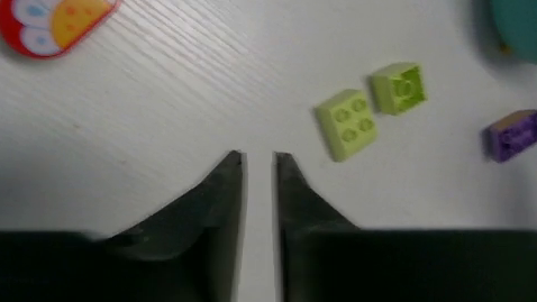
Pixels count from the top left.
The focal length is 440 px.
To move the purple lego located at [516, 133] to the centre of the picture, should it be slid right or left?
left

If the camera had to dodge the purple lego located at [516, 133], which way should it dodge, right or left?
left

